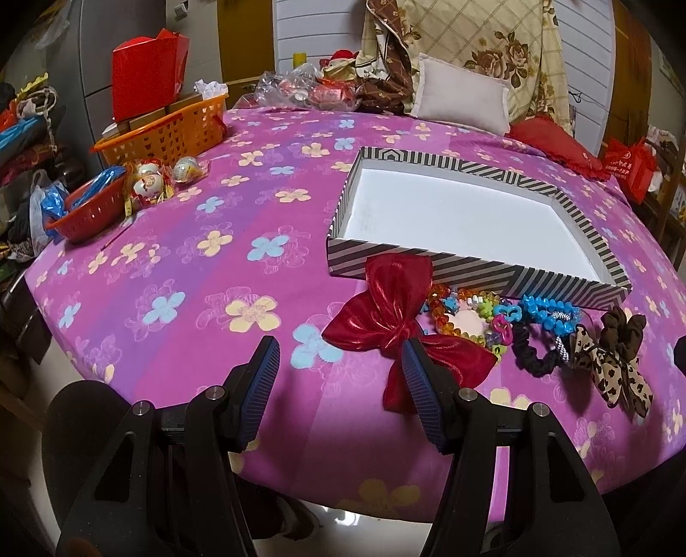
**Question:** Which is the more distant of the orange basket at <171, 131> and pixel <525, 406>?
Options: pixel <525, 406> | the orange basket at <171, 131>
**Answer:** the orange basket at <171, 131>

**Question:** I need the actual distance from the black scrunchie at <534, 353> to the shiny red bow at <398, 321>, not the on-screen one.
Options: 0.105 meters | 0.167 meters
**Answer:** 0.105 meters

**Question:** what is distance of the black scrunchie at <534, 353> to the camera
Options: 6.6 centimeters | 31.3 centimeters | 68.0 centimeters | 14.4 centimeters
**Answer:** 14.4 centimeters

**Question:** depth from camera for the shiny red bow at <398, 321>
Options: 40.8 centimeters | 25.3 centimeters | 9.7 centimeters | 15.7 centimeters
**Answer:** 15.7 centimeters

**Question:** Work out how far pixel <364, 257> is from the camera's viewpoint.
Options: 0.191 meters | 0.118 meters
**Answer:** 0.191 meters

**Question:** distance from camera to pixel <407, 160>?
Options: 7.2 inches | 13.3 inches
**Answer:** 13.3 inches

